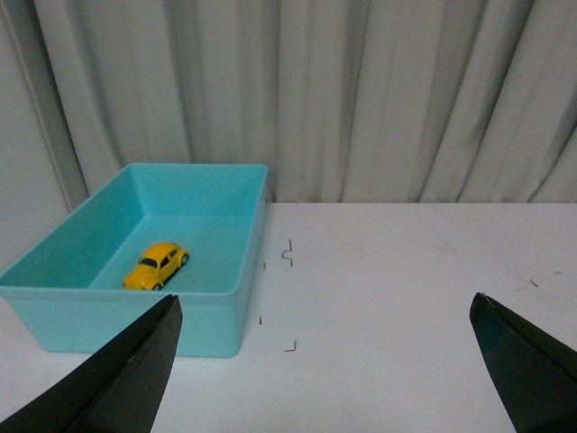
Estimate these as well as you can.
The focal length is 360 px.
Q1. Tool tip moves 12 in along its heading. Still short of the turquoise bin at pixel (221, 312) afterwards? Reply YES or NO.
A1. NO.

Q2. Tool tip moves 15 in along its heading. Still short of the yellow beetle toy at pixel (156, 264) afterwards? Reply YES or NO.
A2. NO.

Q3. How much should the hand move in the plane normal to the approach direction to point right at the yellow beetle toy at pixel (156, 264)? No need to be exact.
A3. 0.17 m left, 0.20 m down.

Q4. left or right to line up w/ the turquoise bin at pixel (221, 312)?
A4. Left.

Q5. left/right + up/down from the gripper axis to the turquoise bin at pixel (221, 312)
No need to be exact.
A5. 0.07 m left, 0.17 m down.

